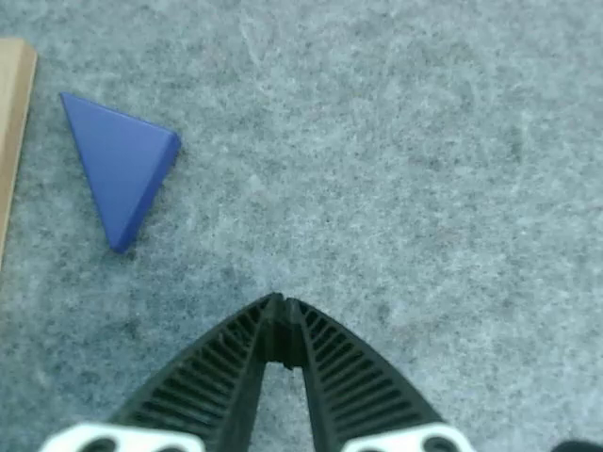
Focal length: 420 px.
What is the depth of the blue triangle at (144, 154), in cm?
14.0
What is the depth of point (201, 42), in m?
0.169
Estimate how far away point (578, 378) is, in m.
0.136
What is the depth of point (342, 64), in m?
0.165
